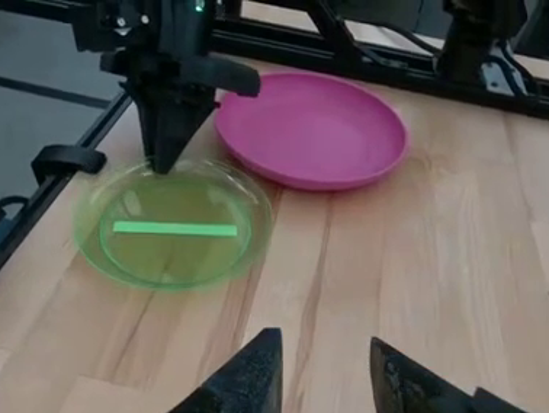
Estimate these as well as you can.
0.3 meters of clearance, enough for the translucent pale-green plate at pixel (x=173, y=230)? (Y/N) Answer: Y
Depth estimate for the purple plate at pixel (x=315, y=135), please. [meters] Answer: Roughly 0.484 meters.
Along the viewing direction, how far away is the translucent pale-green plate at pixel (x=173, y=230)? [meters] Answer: Estimated at 0.381 meters.
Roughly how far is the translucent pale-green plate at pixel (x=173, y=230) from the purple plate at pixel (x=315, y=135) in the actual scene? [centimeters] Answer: They're about 19.2 centimeters apart.
